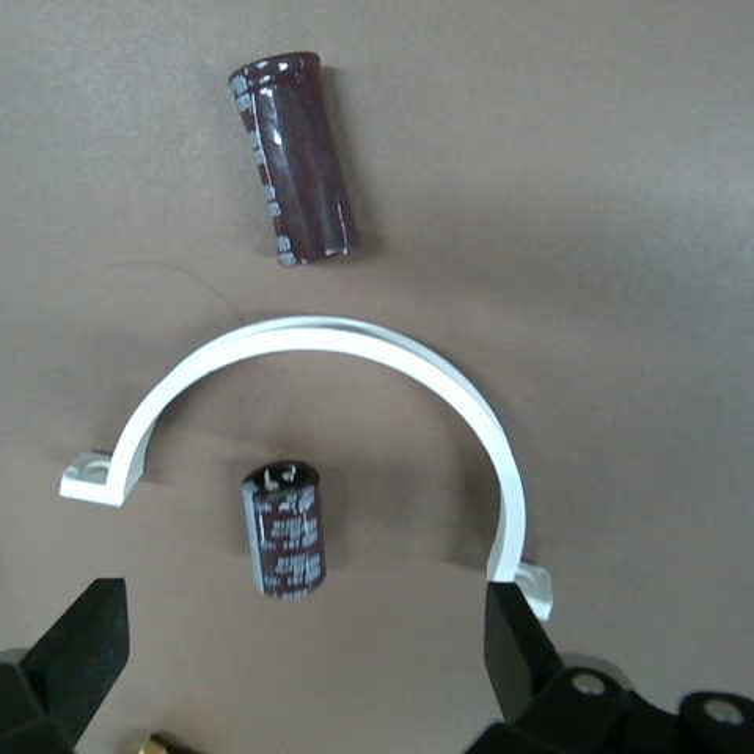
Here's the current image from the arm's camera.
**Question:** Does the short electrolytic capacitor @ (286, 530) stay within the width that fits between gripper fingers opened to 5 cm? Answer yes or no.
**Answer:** Yes.

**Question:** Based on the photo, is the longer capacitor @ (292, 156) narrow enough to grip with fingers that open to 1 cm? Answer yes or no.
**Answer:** No.

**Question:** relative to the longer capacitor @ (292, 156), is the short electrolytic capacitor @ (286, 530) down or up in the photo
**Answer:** down

